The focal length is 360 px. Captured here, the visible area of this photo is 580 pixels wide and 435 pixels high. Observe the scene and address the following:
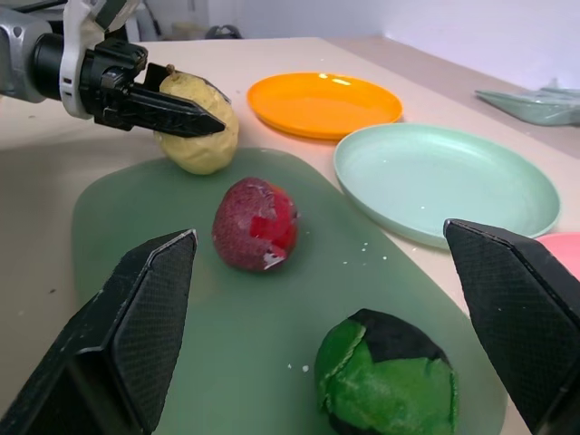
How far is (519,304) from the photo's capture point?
0.231 feet

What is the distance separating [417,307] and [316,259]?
7.1 cm

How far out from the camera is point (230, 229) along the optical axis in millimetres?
207

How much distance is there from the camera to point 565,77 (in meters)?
0.56

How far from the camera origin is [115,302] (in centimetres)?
6.2

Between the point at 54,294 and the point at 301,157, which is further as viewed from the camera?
the point at 301,157

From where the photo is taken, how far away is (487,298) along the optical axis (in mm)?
81

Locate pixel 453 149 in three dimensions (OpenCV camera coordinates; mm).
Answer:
(177, -71, 377)

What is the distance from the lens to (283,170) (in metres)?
0.34

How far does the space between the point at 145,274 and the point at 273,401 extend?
129mm

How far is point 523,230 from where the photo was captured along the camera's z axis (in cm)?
27.1

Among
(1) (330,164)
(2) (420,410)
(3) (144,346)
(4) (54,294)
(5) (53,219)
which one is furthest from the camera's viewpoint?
(1) (330,164)

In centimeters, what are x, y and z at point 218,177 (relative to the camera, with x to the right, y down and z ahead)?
(-6.0, -3.6, 32.0)

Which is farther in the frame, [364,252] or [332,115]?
[332,115]

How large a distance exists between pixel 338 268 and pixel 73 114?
0.736 feet

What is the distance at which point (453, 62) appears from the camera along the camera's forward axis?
716 mm

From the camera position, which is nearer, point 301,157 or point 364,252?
point 364,252

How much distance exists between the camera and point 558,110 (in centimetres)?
47.9

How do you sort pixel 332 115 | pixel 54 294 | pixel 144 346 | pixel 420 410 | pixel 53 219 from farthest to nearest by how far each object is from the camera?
1. pixel 332 115
2. pixel 53 219
3. pixel 54 294
4. pixel 420 410
5. pixel 144 346

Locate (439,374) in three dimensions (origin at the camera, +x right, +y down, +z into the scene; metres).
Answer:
(0.058, 0.060, 0.135)

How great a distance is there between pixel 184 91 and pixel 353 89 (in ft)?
0.99

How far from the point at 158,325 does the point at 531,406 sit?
74 mm

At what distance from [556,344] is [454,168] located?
0.33 metres
